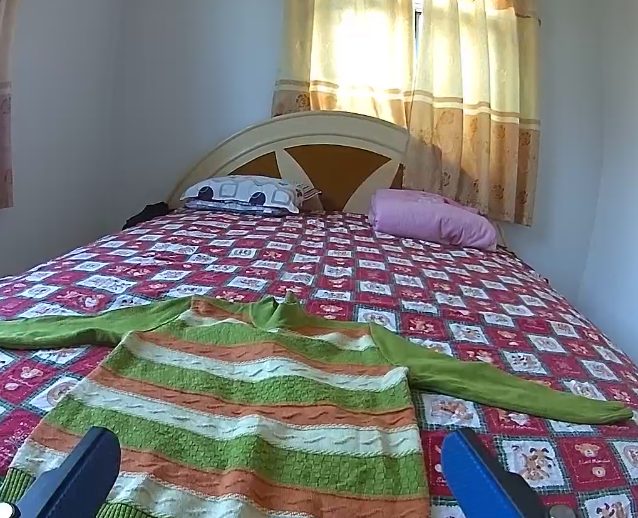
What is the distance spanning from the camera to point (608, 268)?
5.725 feet

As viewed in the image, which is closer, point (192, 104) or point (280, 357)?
point (280, 357)

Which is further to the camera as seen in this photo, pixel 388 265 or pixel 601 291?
pixel 601 291

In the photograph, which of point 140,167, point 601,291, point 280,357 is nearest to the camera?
point 280,357

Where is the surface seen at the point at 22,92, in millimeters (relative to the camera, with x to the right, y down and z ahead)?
(-1338, -863, 1290)

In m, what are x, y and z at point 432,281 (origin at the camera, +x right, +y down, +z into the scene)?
(0.303, 0.054, 0.992)

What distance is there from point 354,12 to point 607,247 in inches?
74.98

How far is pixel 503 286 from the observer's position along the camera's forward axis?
105.2 cm

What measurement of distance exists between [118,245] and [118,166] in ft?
4.451

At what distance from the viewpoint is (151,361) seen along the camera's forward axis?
46.9 cm

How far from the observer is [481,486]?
8.4 centimetres

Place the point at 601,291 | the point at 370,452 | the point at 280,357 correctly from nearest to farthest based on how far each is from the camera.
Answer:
the point at 370,452
the point at 280,357
the point at 601,291

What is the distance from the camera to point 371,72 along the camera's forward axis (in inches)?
74.68

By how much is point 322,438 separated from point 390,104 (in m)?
1.926

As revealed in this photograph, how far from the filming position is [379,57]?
1868 mm

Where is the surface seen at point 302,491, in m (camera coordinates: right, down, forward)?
(-0.011, 0.198, 0.287)

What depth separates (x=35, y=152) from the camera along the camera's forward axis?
57.36 inches

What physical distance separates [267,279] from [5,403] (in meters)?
0.596

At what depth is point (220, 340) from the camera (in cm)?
54.2

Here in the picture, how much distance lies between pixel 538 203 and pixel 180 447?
2.225 meters

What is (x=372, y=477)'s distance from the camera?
0.305m

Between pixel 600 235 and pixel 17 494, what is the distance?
101.89 inches
